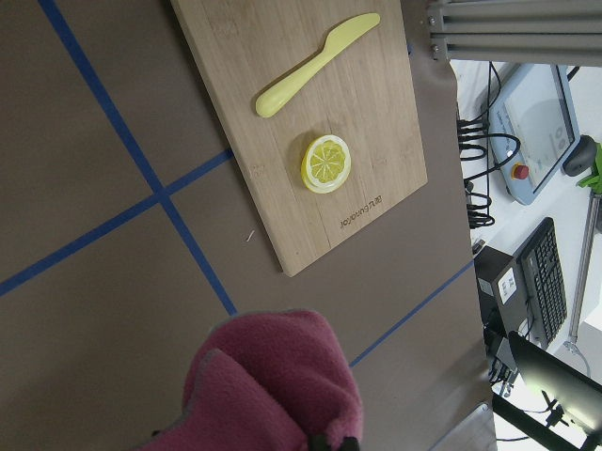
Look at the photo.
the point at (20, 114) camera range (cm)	33.2
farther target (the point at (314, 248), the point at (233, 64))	point at (314, 248)
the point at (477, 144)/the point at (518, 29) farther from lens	point at (477, 144)
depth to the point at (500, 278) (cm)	92.1
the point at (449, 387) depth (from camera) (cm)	87.1
